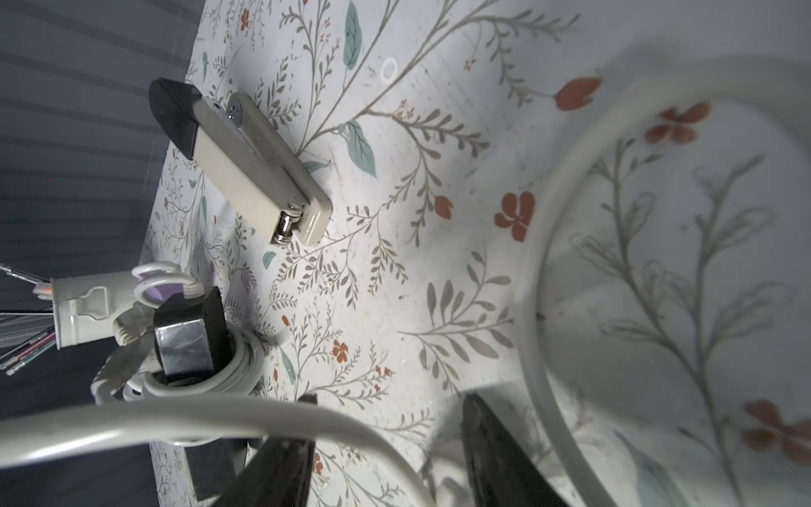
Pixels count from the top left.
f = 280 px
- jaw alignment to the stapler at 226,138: left: 0.10 m, up: 0.07 m
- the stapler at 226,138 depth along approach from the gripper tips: 0.12 m
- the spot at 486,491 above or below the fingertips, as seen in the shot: below
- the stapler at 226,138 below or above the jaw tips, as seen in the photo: above
